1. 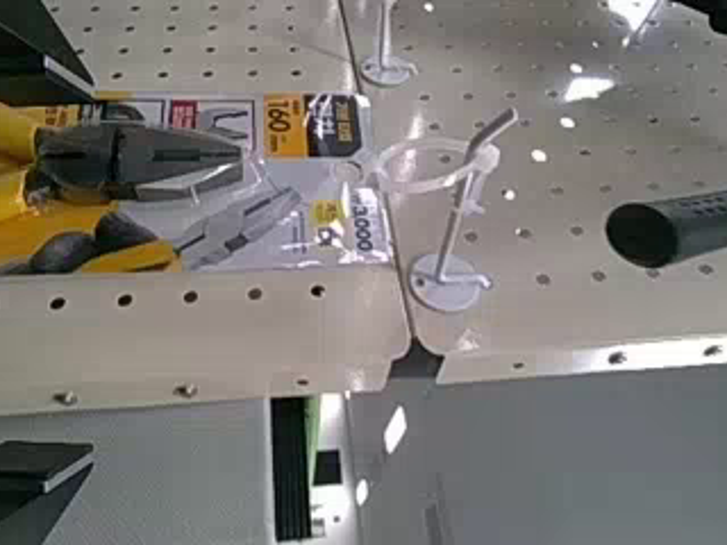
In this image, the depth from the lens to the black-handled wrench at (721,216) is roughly 14.9 cm.
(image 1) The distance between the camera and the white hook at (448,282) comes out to 23.6 cm.
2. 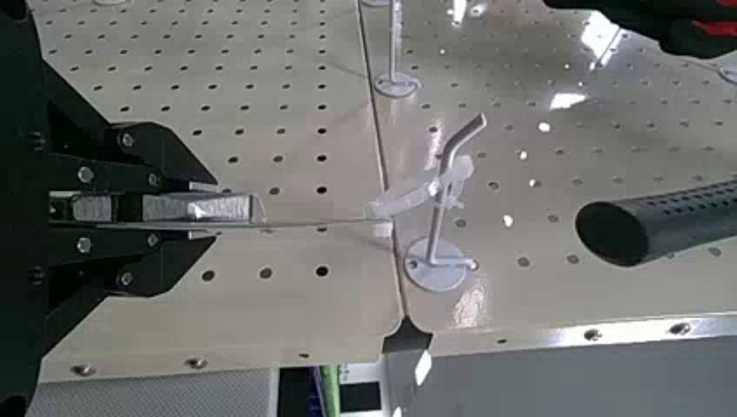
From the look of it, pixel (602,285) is 20.0 cm from the camera.
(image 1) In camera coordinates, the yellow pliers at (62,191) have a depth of 14.0 cm.
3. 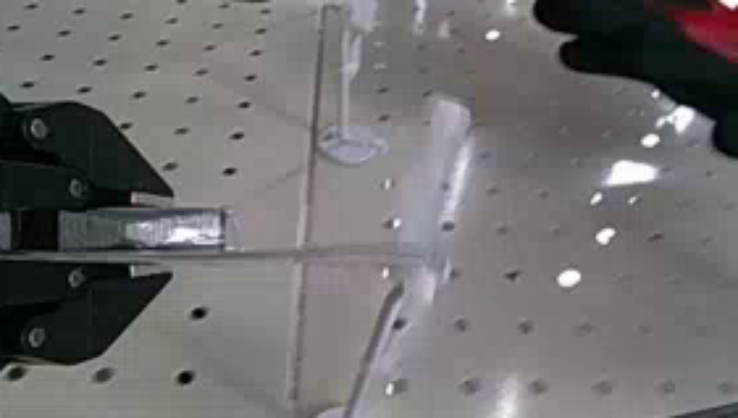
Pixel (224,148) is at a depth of 30.9 cm.
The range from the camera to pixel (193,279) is 24.6 cm.
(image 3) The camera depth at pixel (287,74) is 36.7 cm.
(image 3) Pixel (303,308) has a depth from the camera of 24.2 cm.
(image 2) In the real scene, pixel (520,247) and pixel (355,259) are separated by 9.4 cm, point to point.
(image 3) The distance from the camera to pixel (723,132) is 24.8 cm.
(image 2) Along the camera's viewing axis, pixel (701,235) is 11.1 cm out.
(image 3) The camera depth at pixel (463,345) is 23.7 cm.
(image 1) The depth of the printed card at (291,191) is 16.1 cm.
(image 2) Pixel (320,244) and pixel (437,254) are 6.4 cm apart.
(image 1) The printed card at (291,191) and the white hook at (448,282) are 10.3 cm apart.
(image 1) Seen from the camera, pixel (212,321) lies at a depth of 21.3 cm.
